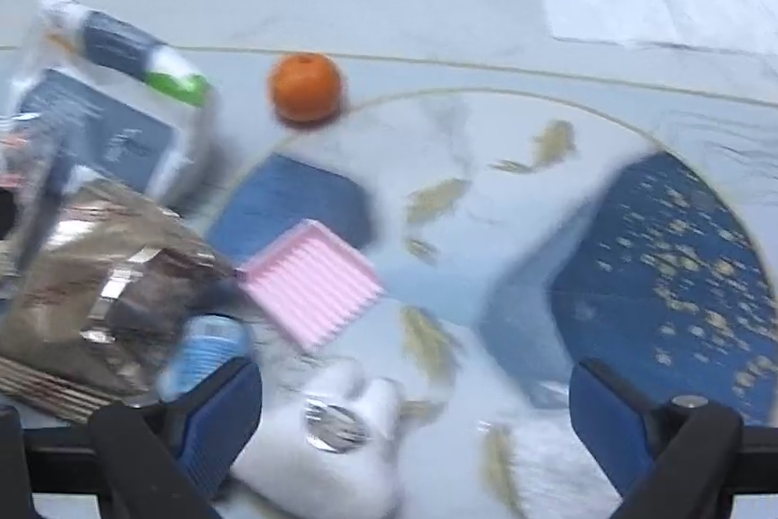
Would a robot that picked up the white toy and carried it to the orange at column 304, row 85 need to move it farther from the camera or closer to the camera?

farther

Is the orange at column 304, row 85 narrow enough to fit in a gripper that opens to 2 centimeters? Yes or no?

no

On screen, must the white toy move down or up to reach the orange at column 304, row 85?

up

